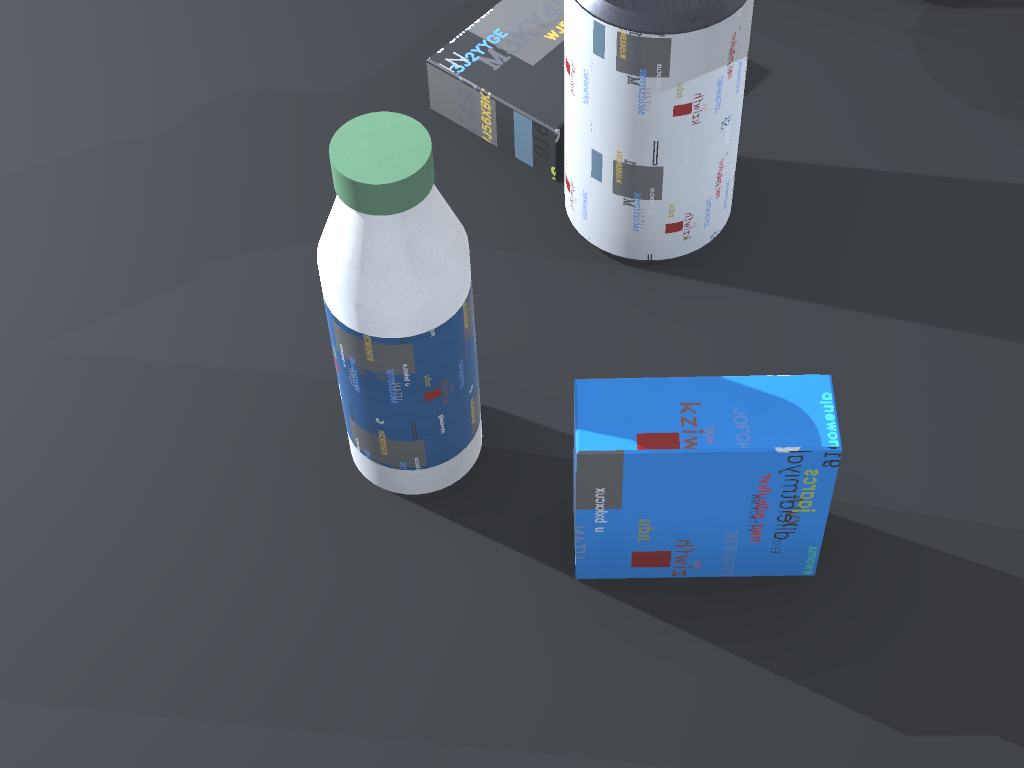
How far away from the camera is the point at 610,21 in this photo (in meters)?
0.565

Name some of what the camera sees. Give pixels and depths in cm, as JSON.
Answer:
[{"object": "bottle", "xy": [399, 309], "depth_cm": 51.4}]

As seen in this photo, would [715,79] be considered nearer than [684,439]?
No

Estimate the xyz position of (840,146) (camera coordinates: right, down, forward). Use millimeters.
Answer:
(135, -97, 692)

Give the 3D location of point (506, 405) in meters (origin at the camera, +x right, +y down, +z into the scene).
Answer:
(-0.002, 0.008, 0.616)

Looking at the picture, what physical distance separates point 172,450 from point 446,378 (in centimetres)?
11.9

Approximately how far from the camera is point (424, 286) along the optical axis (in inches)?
20.16

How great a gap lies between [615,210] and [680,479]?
0.479 feet

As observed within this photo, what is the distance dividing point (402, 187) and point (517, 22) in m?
0.237

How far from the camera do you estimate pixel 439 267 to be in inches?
20.18

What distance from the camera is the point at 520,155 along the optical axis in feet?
2.260

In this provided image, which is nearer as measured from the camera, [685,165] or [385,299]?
[385,299]

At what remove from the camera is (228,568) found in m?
0.577

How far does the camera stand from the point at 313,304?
64.8 centimetres

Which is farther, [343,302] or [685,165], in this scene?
[685,165]

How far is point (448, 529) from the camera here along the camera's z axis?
584mm

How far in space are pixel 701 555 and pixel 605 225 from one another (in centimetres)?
14.7

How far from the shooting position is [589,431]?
0.516 meters
